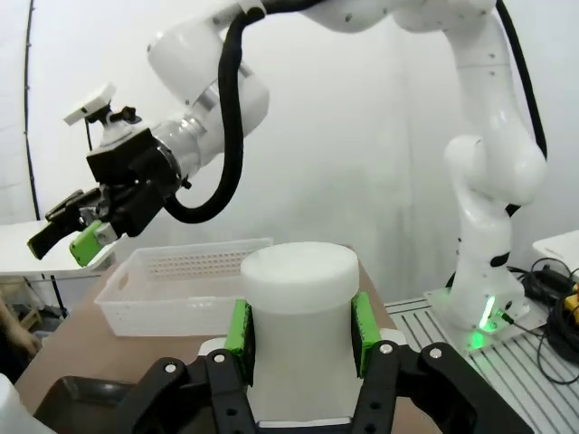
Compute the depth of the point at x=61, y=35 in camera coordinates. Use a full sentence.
The point at x=61, y=35 has a depth from the camera of 112.2 cm.

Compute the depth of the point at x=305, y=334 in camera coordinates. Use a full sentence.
The point at x=305, y=334 has a depth from the camera of 12.7 cm.

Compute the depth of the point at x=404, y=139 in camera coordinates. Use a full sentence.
The point at x=404, y=139 has a depth from the camera of 131.5 cm.

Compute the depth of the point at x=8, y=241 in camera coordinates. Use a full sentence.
The point at x=8, y=241 has a depth from the camera of 99.4 cm.

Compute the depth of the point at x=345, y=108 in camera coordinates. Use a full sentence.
The point at x=345, y=108 has a depth from the camera of 127.2 cm.

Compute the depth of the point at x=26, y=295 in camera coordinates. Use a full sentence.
The point at x=26, y=295 has a depth from the camera of 174.8 cm.

